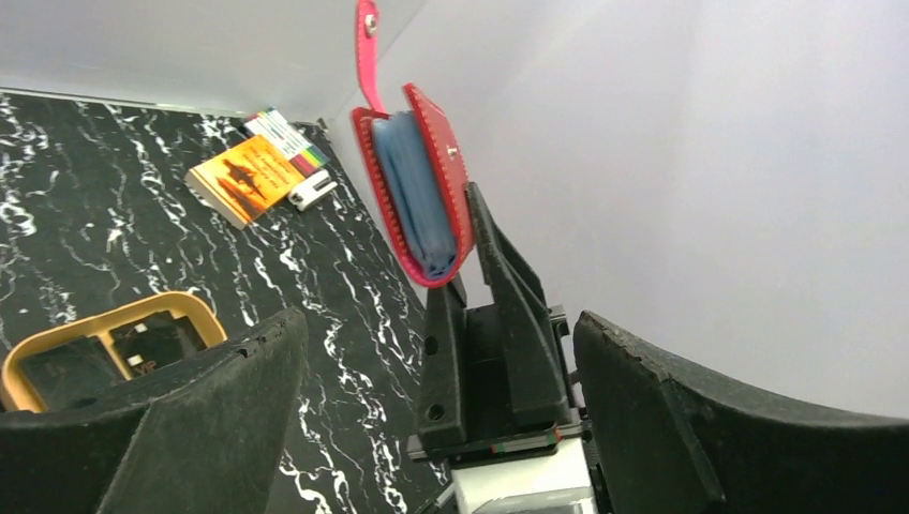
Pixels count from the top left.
Question: How far past the fingertips, in the pointing direction, is the red card holder at pixel <443, 150>? Use centimeters. Roughly is fine. Answer in JSON.
Answer: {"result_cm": 7}

Question: For this frame, decide whether the end effector is aligned with the red card holder at pixel <443, 150> to within 2.3 cm. Answer in JSON.
Answer: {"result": true}

